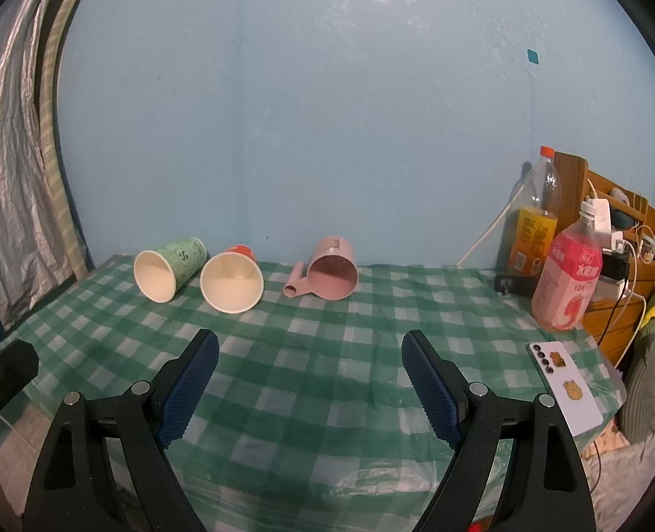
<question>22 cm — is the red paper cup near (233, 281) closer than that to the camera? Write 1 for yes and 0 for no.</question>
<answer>0</answer>
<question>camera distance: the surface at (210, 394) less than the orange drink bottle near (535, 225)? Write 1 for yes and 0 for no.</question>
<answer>1</answer>
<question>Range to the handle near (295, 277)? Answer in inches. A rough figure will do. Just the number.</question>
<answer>17</answer>
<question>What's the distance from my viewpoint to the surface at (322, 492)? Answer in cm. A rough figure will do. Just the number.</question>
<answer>15</answer>
